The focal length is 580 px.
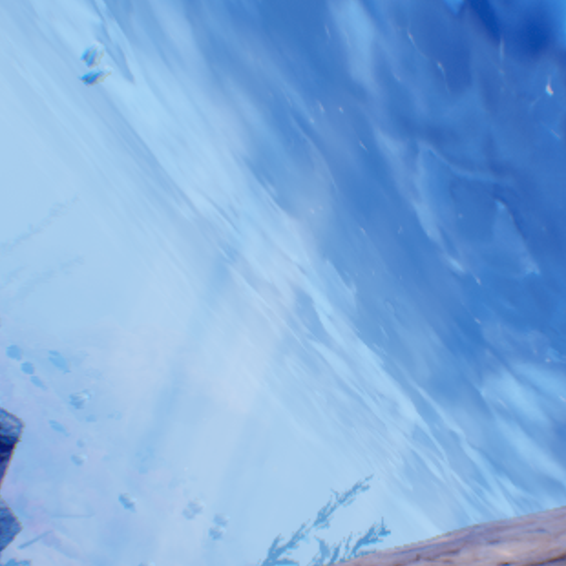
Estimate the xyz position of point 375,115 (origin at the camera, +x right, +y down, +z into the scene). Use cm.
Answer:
(192, -327, 1201)

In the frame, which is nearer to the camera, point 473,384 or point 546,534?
point 546,534

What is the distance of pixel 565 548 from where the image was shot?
2.14 meters

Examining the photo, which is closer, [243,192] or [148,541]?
[243,192]

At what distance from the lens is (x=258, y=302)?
108 ft

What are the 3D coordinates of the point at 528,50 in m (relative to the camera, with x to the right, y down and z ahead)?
(3.36, -3.13, 7.93)

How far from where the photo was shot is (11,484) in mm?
20468

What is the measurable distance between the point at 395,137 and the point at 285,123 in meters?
4.40

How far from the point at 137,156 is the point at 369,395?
16816 millimetres

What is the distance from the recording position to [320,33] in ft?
38.8

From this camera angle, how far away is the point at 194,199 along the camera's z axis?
2878 cm

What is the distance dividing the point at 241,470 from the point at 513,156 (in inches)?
1633

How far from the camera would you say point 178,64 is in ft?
62.7

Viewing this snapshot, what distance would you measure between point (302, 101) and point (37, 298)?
4915 centimetres

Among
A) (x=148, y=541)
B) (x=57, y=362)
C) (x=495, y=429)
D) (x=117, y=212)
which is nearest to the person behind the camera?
(x=495, y=429)

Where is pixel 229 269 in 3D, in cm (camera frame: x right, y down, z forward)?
(-269, -58, 3308)

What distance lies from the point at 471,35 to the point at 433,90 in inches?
58.1

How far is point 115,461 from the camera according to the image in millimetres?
33246

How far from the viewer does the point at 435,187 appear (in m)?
11.8

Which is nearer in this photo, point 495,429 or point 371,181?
point 371,181

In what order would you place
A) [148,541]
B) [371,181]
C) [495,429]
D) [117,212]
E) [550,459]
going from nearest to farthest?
[371,181]
[550,459]
[495,429]
[148,541]
[117,212]

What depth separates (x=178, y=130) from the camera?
2356cm

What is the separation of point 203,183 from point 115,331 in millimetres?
19062
